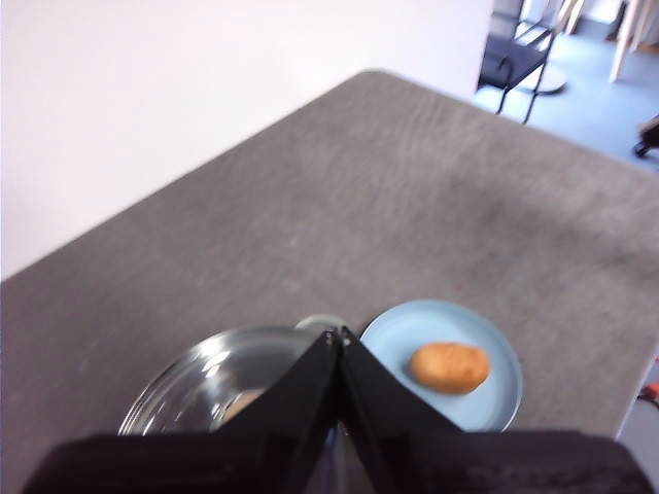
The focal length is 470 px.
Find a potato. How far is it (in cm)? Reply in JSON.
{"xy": [449, 367], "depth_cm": 53.9}
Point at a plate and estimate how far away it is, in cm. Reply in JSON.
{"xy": [495, 402], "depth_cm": 55.3}
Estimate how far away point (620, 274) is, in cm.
70.1
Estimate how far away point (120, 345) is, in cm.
63.4
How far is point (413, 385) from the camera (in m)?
0.570
